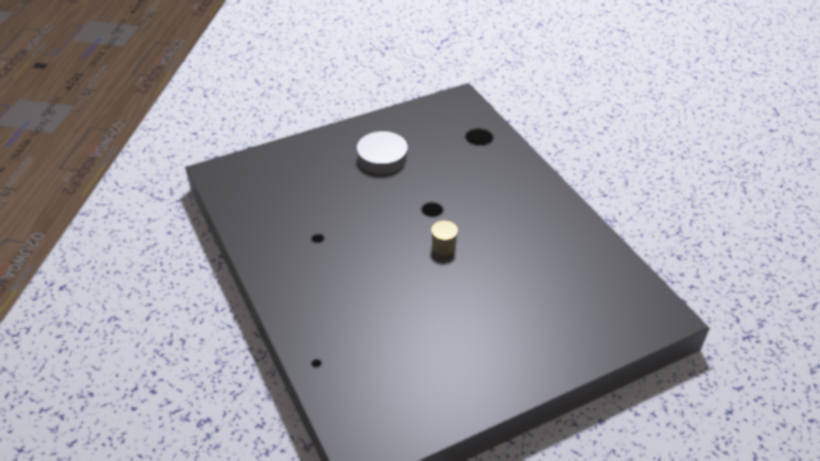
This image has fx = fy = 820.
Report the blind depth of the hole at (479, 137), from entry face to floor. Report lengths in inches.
0.3
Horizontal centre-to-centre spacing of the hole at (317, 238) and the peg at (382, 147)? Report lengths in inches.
2.4
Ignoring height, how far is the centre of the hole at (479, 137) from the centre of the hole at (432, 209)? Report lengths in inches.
2.2
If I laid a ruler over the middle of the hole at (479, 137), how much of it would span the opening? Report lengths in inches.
0.6
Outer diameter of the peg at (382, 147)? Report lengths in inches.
0.9
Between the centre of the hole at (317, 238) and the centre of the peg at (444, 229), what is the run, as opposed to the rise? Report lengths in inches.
2.1
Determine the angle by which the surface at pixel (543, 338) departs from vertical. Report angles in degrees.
90
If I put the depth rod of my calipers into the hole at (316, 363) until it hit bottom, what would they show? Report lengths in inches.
0.2
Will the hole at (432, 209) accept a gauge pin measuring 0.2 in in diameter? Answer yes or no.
Yes.
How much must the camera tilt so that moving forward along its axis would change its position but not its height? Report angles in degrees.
44
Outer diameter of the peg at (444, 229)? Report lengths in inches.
0.4
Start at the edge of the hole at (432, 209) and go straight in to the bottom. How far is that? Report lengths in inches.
0.3
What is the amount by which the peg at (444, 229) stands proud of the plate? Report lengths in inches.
0.4
